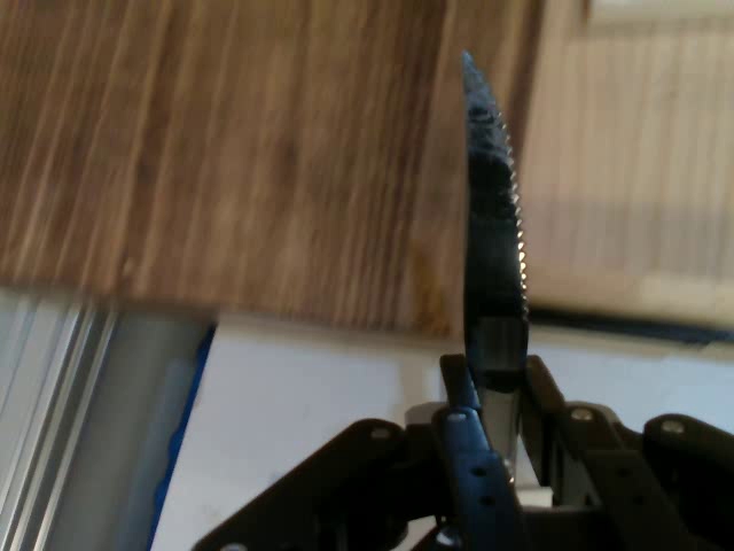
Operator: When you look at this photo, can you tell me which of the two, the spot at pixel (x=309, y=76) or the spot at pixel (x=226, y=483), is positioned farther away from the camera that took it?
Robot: the spot at pixel (x=226, y=483)
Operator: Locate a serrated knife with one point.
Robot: (x=493, y=230)
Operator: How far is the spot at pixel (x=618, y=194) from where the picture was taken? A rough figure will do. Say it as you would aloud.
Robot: forty-four centimetres
